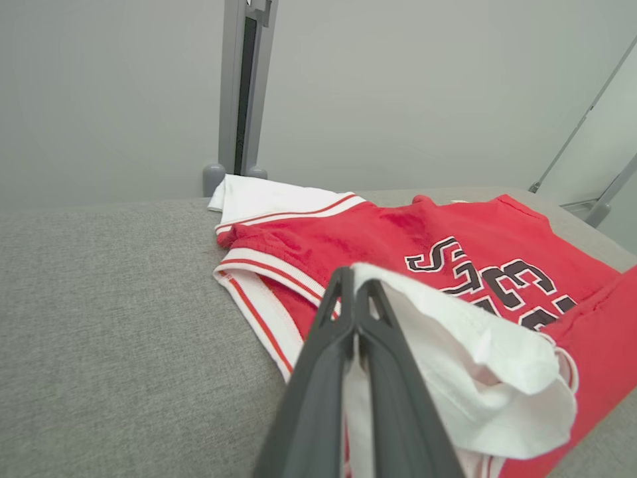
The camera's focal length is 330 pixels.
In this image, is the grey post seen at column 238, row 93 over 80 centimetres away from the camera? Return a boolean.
False
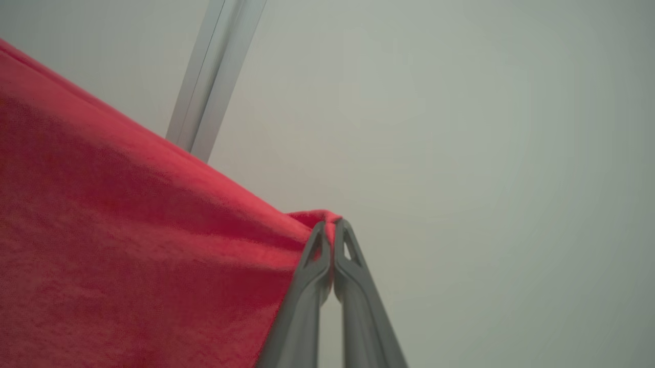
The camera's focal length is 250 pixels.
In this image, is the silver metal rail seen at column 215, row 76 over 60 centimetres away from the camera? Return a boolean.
False
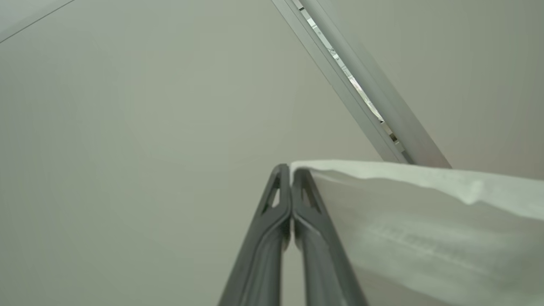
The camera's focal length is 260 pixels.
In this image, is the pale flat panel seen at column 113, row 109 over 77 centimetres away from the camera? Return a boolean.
False
